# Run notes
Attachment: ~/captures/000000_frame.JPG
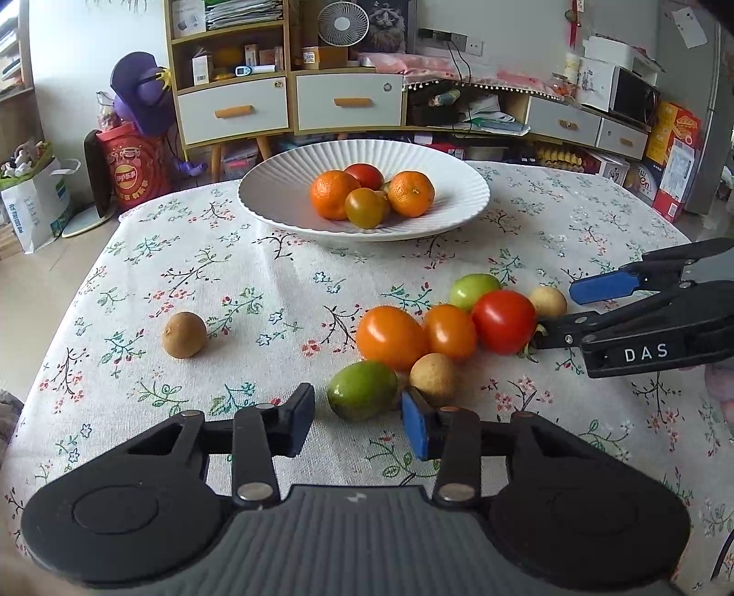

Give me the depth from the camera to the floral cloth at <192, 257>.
Approx. 25.6 centimetres.
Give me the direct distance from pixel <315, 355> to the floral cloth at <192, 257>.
Approx. 14.8 centimetres.
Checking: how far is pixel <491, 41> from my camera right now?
Approx. 105.6 centimetres.
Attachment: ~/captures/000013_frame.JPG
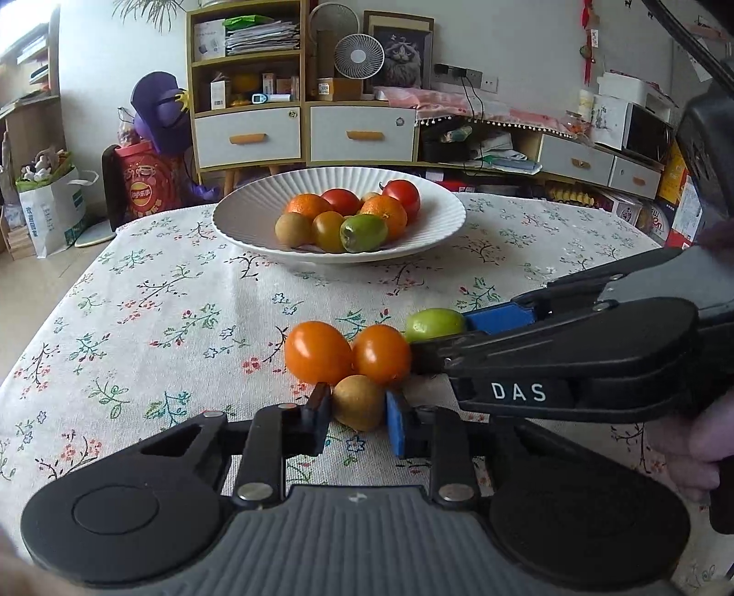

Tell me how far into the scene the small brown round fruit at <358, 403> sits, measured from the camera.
Approx. 13.7 centimetres.
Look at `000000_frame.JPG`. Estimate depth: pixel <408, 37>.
Approx. 101.7 centimetres.
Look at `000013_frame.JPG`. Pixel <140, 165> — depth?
Approx. 96.7 centimetres.
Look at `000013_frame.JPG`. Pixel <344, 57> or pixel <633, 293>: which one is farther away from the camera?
Pixel <344, 57>.
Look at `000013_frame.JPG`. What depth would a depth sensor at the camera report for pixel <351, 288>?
Approx. 23.7 centimetres.
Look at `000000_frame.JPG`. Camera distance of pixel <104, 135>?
Approx. 82.6 centimetres.
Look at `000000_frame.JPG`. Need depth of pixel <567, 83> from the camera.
Approx. 112.2 centimetres.
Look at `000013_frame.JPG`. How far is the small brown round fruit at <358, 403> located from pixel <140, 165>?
Approx. 127.6 centimetres.
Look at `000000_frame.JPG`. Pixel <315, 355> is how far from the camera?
Approx. 18.7 centimetres.
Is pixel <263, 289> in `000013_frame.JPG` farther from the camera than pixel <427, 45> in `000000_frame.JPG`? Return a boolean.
False
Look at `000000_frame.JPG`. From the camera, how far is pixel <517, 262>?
Approx. 24.6 centimetres.
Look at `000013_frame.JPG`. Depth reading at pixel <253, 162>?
Approx. 103.7 centimetres.
